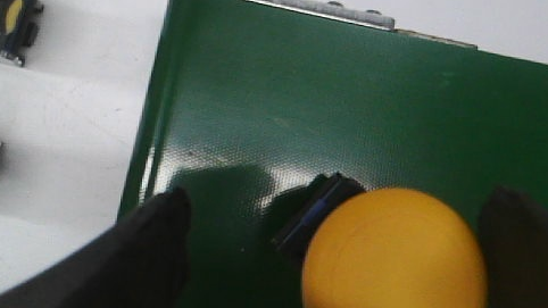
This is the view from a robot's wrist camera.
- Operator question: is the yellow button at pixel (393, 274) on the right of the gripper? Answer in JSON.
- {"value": true}
